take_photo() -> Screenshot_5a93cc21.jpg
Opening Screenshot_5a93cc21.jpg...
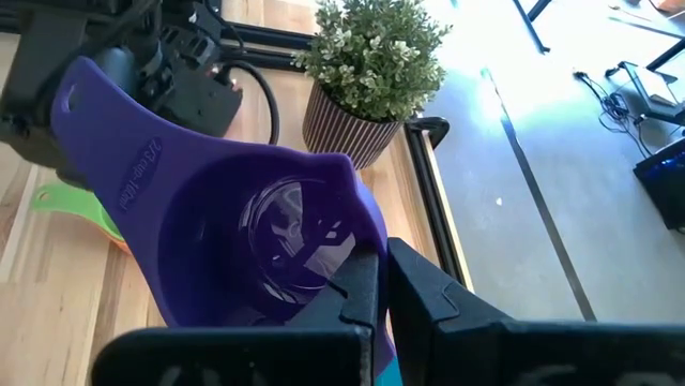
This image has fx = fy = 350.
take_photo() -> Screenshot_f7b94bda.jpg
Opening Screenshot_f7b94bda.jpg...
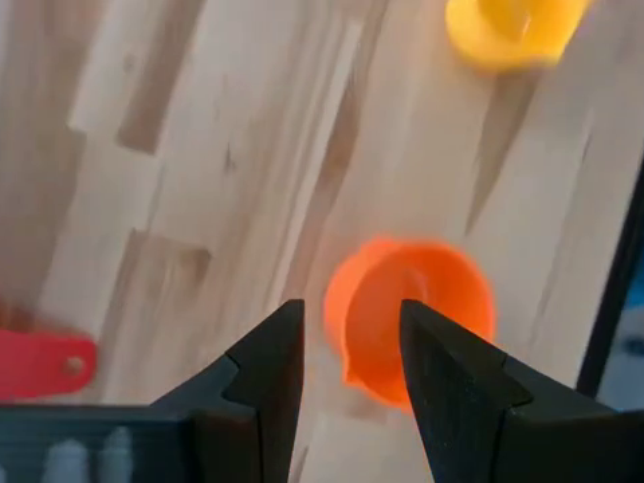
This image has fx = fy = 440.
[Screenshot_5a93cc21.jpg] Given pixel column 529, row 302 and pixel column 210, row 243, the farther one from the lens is pixel column 529, row 302.
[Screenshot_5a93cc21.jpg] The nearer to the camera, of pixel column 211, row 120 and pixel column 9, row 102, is pixel column 9, row 102.
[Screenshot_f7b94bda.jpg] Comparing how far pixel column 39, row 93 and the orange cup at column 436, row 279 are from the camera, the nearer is pixel column 39, row 93.
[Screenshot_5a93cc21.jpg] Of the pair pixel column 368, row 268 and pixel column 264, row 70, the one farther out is pixel column 264, row 70.
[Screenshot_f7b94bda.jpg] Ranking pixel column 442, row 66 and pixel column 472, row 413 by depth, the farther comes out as pixel column 442, row 66.
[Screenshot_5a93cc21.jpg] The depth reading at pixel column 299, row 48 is 599 mm.
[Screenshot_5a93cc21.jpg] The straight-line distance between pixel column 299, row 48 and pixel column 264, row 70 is 78 mm.
